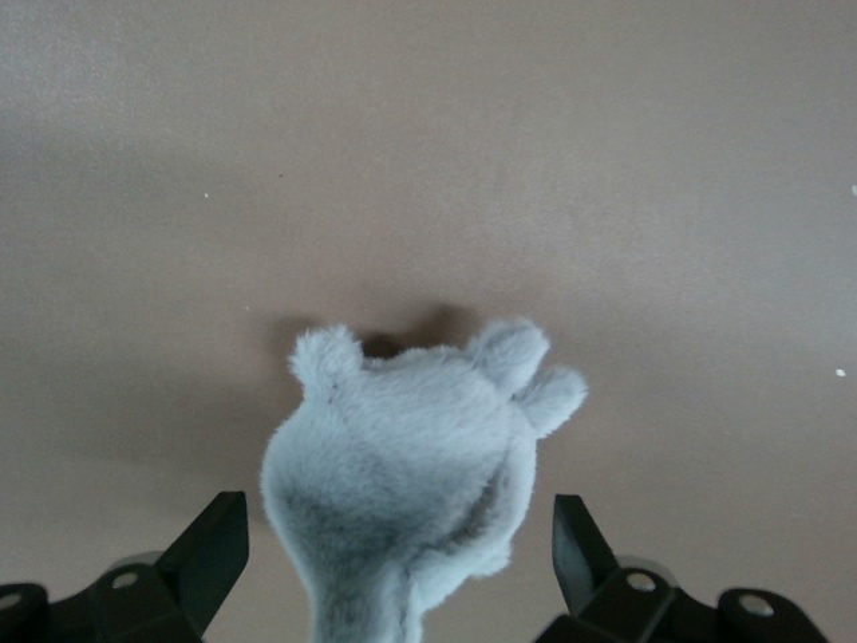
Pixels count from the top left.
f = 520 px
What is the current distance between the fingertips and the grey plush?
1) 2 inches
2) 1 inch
2)
